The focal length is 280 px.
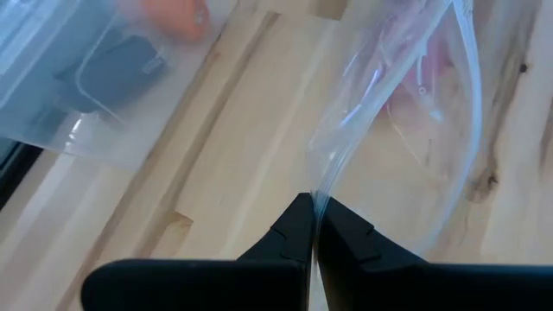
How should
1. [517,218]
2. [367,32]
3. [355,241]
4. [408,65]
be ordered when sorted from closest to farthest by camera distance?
[355,241], [517,218], [408,65], [367,32]

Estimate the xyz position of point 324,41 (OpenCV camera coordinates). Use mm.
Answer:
(48, -122, 292)

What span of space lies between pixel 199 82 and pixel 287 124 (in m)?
0.118

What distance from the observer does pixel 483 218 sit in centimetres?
20.7

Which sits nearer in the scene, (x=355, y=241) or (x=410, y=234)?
(x=355, y=241)

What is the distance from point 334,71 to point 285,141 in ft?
0.285

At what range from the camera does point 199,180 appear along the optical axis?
271 millimetres

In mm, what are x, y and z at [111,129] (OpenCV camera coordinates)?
(-189, -33, 314)

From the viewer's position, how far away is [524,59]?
239mm

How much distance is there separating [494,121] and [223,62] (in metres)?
0.266

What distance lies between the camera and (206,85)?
0.307m

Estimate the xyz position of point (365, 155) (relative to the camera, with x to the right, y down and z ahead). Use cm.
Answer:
(7.5, -0.3, 24.3)

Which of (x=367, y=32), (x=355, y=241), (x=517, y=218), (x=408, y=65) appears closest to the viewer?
(x=355, y=241)

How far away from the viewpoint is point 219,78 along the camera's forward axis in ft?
1.006

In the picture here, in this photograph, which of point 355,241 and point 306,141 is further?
point 306,141

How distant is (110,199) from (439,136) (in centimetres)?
31.9

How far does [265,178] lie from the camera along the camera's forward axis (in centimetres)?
25.6

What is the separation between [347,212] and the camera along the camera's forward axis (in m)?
0.084

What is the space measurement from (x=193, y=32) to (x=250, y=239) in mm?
236

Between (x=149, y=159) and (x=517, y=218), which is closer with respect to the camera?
(x=517, y=218)

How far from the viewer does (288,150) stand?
0.260 metres

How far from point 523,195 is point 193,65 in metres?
0.333

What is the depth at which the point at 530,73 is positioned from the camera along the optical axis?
234 millimetres
